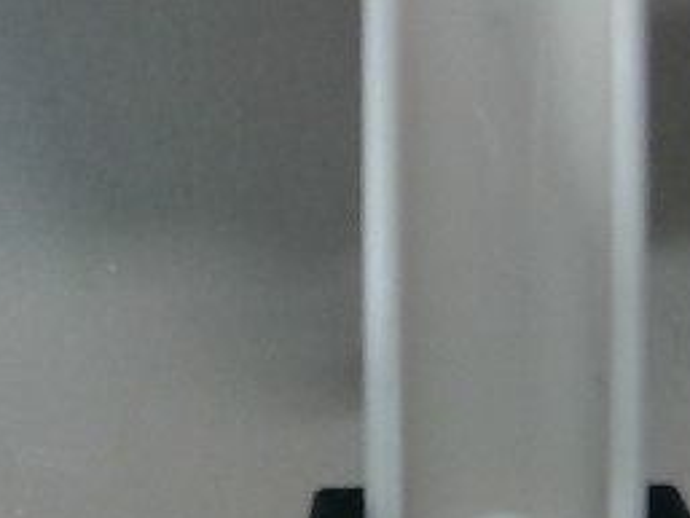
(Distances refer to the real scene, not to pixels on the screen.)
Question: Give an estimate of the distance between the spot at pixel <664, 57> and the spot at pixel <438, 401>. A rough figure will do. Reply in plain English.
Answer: In the real scene, the spot at pixel <664, 57> and the spot at pixel <438, 401> are separated by 3 inches, point to point.

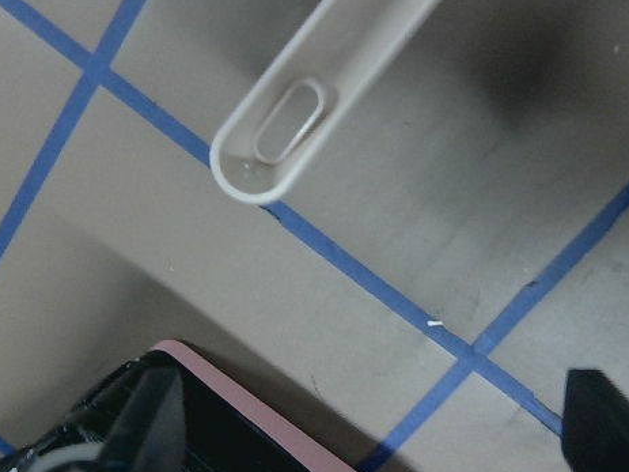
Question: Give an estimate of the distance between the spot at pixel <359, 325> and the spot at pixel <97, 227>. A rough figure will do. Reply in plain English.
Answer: In the real scene, the spot at pixel <359, 325> and the spot at pixel <97, 227> are separated by 6 inches, point to point.

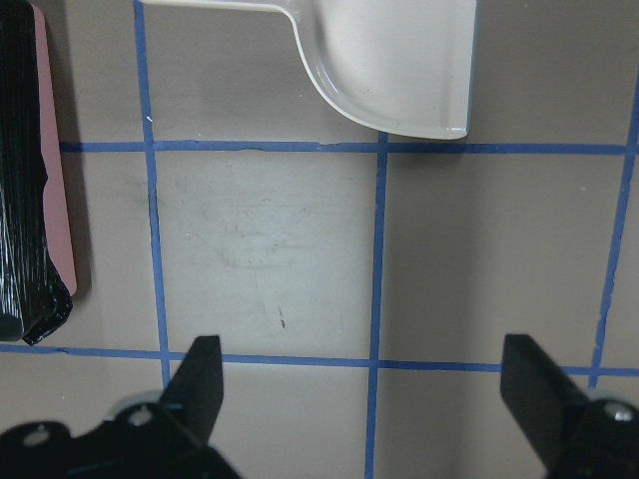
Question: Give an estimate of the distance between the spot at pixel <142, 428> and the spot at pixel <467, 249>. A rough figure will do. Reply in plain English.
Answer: In the real scene, the spot at pixel <142, 428> and the spot at pixel <467, 249> are separated by 17 inches, point to point.

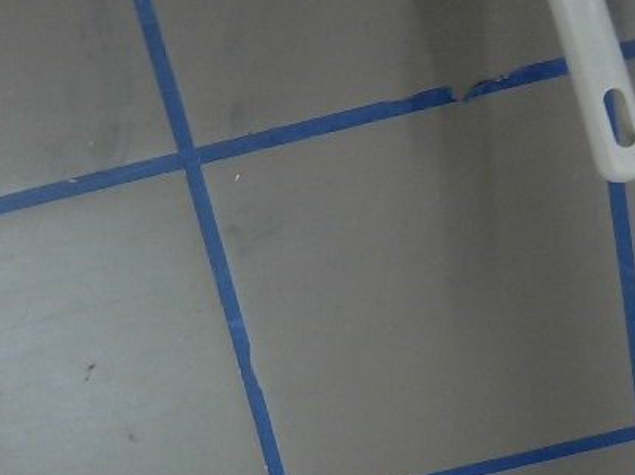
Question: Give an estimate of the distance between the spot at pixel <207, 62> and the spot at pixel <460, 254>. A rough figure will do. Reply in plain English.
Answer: In the real scene, the spot at pixel <207, 62> and the spot at pixel <460, 254> are separated by 7 inches, point to point.

